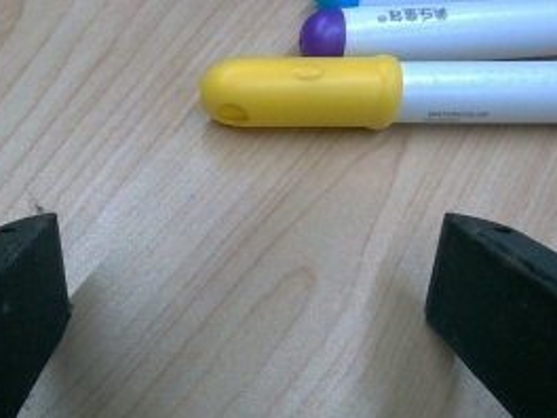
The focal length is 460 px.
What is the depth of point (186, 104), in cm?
12.3
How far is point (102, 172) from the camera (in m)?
0.114
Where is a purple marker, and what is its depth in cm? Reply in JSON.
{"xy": [522, 28], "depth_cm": 11.7}
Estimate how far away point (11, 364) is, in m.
0.064
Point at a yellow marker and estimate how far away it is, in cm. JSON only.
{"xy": [262, 91], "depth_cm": 10.6}
